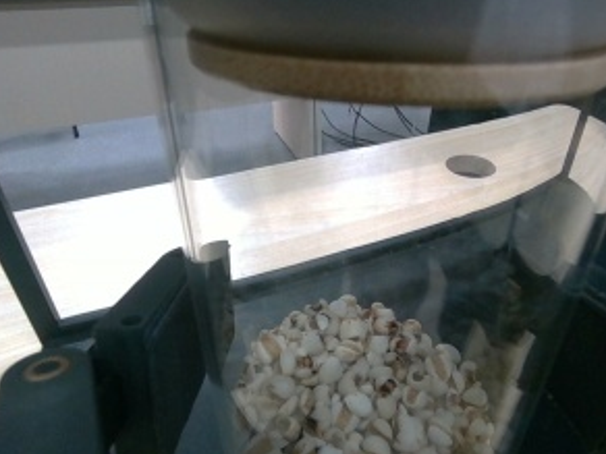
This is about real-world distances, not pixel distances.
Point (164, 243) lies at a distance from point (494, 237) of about 294 millimetres.
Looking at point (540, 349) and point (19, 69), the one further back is point (19, 69).
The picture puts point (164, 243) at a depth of 326 millimetres.
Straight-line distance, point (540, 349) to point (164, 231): 304 millimetres.
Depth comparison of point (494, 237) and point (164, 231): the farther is point (164, 231).
